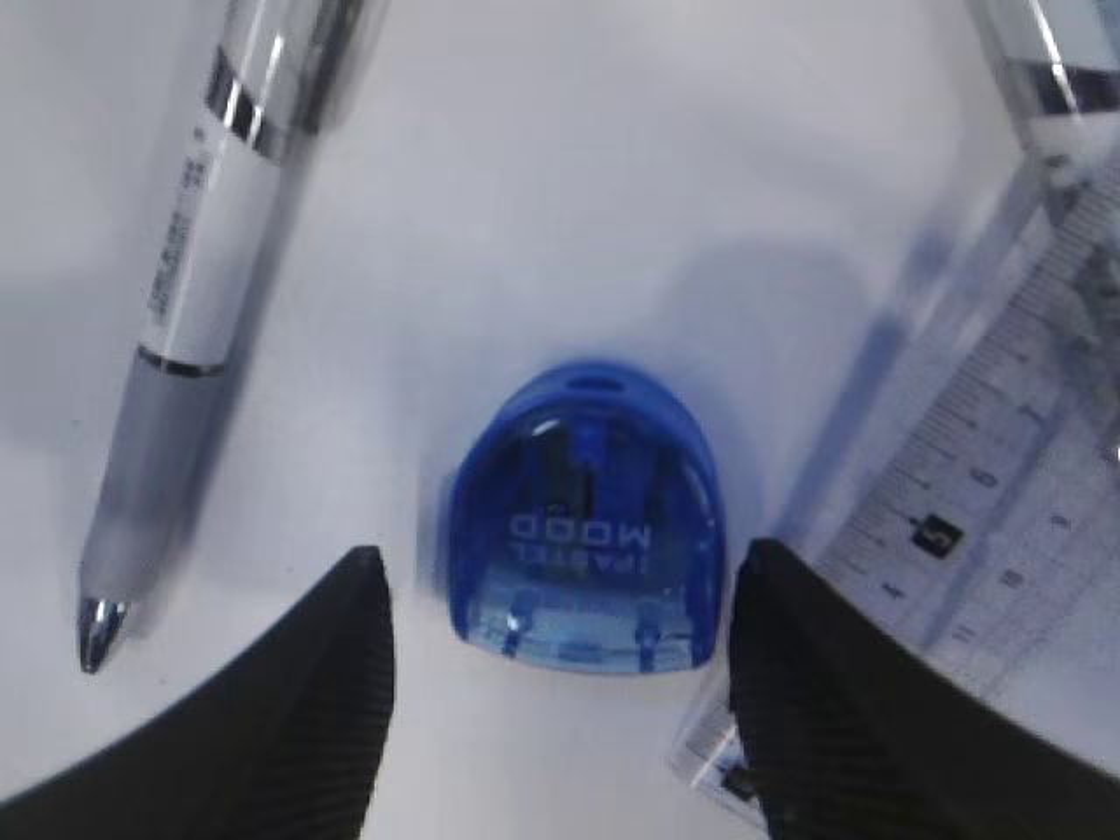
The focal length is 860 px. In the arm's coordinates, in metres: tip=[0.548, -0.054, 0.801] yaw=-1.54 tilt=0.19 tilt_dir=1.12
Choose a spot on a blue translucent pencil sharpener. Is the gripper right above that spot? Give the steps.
Blue translucent pencil sharpener: at (585, 529)
Spot straight below the gripper: (554, 566)
Error right in the picture ≈ 0.005 m
Error up in the picture ≈ 0.012 m
Picture right, in the arm's axes = (cos(yaw), sin(yaw)) = (cos(-1.54), sin(-1.54)) = (0.031, -1.000)
Picture up, in the arm's axes = (-sin(yaw), cos(yaw)) = (1.000, 0.031)
Move = error right · picture right + error up · picture up = 0.005 · (0.031, -1.000) + 0.012 · (1.000, 0.031) = (0.012, -0.005) m
Goal = tip + move = (0.548, -0.054) + (0.012, -0.005) = (0.560, -0.059) m
Length of the move = √(0.012² + (-0.005)²) = 0.013 m
Lined up (within 0.02 m)? 0.013 < 0.02, so yes
